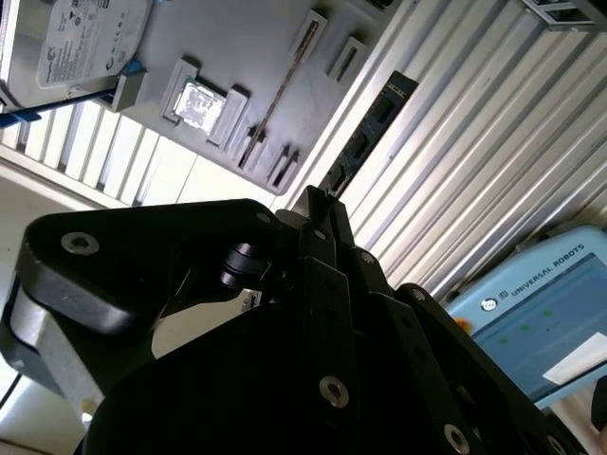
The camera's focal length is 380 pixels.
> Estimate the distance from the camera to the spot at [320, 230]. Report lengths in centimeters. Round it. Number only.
12
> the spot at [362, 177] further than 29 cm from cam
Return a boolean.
True
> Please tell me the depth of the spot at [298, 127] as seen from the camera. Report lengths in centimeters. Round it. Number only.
34
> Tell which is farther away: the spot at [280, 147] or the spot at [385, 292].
spot at [280, 147]
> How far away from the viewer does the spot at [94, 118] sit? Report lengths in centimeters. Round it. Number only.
35
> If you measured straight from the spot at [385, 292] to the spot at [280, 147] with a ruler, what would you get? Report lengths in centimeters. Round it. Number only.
26
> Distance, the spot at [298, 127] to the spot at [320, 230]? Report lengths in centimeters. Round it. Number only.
23
